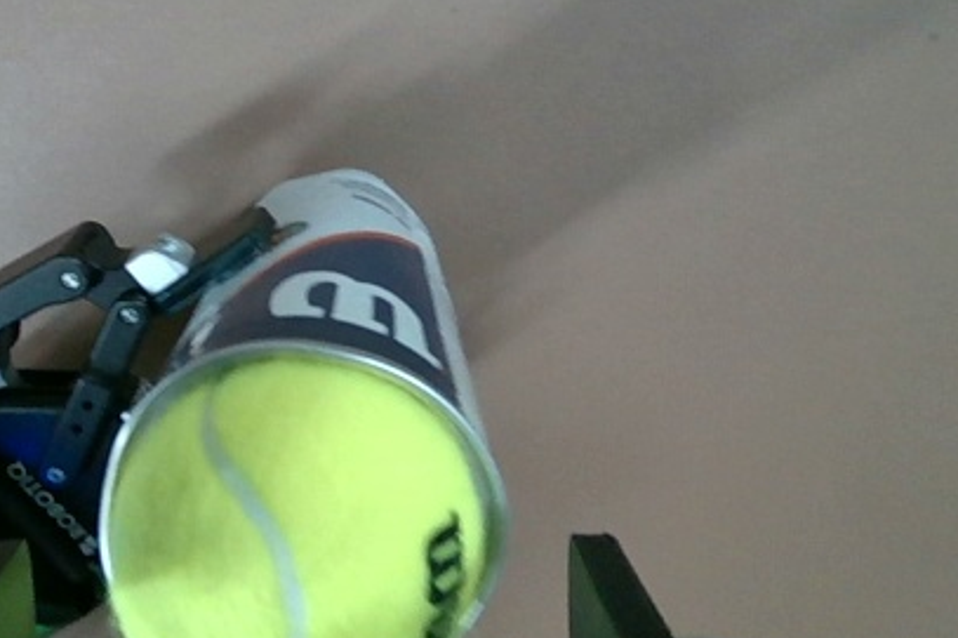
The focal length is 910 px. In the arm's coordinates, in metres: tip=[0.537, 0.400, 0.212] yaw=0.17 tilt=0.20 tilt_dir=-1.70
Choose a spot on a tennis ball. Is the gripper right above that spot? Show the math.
Tennis ball: at (295, 516)
Where the gripper would land: (301, 551)
Gap right in the image ≈ 0.000 m
Gap up in the image ≈ 0.009 m
Image right, in the arm's axes = (cos(yaw), sin(yaw)) = (cos(0.17), sin(0.17)) = (0.986, 0.169)
Image up, in the arm's axes = (-sin(yaw), cos(yaw)) = (-0.169, 0.986)
Move = gap right × image right + gap up × image up = 0.000 × (0.986, 0.169) + 0.009 × (-0.169, 0.986) = (-0.002, 0.009) m
Target = tip + move = (0.537, 0.400) + (-0.002, 0.009) = (0.535, 0.409) m
Length of the move = √((-0.002)² + 0.009²) = 0.009 m
Lined up (within 0.02 m)? 0.009 < 0.02, so yes
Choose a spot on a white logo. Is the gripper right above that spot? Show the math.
White logo: at (351, 300)
Where the gripper would land: (301, 551)
Gap right in the image ≈ 0.007 m
Gap up in the image ≈ 0.031 m
Image right, in the arm's axes = (cos(yaw), sin(yaw)) = (cos(0.17), sin(0.17)) = (0.986, 0.169)
Image up, in the arm's axes = (-sin(yaw), cos(yaw)) = (-0.169, 0.986)
Move = gap right × image right + gap up × image up = 0.007 × (0.986, 0.169) + 0.031 × (-0.169, 0.986) = (0.002, 0.032) m
Target = tip + move = (0.537, 0.400) + (0.002, 0.032) = (0.539, 0.432) m
Length of the move = √(0.002² + 0.032²) = 0.032 m
Lined up (within 0.02 m)? 0.032 ≥ 0.02, so no
